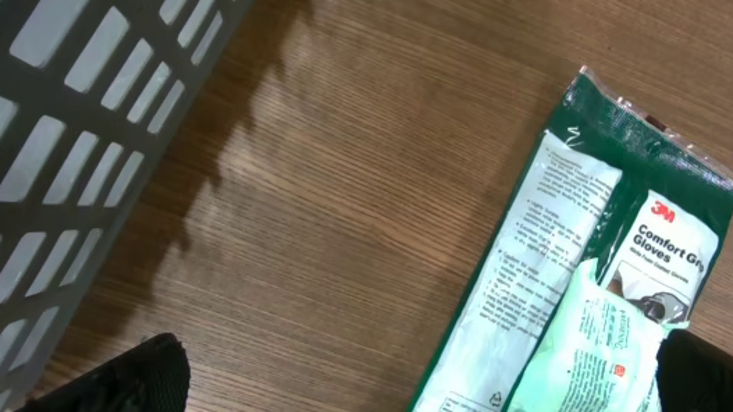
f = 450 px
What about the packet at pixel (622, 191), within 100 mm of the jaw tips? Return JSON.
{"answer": false}

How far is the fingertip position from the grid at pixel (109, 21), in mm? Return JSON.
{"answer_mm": 134}

